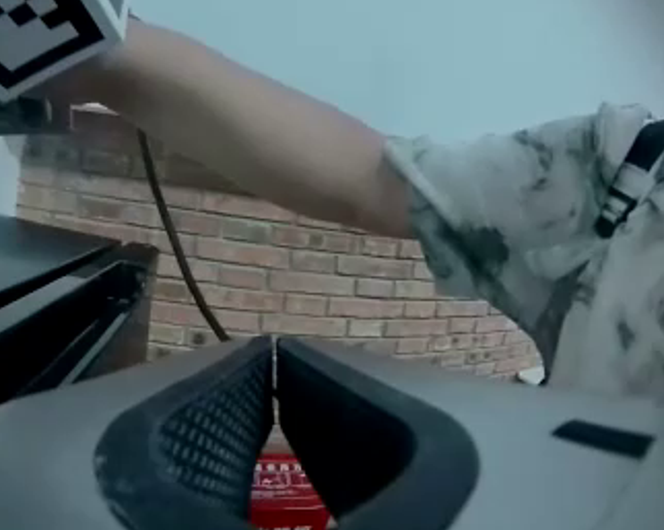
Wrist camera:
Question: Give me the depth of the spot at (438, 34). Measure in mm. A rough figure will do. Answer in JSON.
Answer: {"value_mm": 623}

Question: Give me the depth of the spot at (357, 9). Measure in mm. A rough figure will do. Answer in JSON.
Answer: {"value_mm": 539}

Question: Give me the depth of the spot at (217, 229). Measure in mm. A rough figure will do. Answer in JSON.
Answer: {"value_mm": 714}

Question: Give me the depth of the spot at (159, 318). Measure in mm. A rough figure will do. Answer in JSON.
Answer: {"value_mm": 723}

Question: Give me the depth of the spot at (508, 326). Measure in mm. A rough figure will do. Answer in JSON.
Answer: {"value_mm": 1167}

